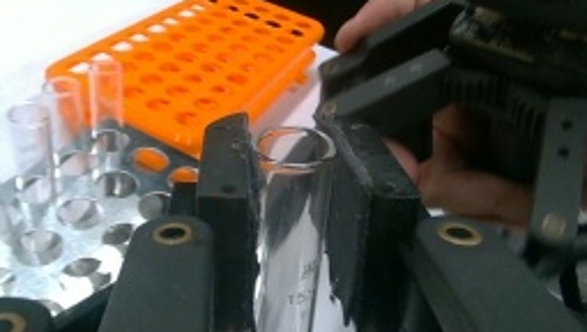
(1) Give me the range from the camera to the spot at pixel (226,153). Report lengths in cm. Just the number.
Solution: 9.3
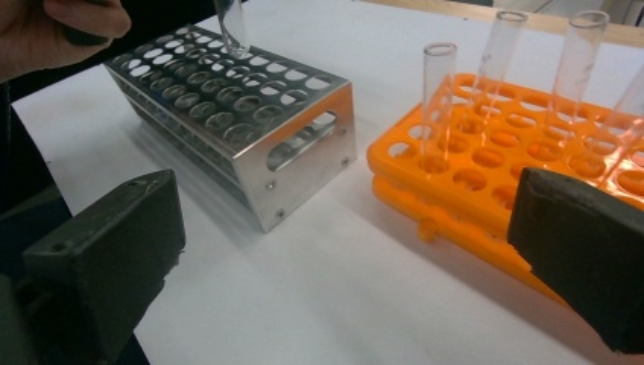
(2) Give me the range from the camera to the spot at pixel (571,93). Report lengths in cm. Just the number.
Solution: 17.9
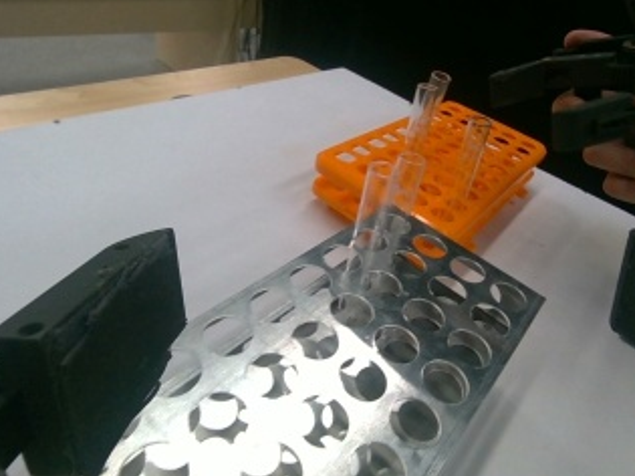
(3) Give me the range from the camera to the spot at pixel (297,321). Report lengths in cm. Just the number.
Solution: 17.8
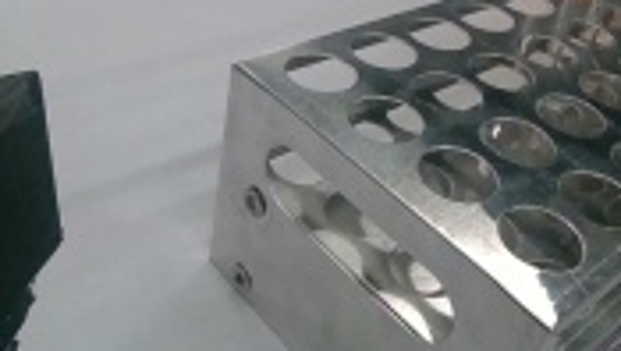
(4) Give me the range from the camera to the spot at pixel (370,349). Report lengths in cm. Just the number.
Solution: 19.3
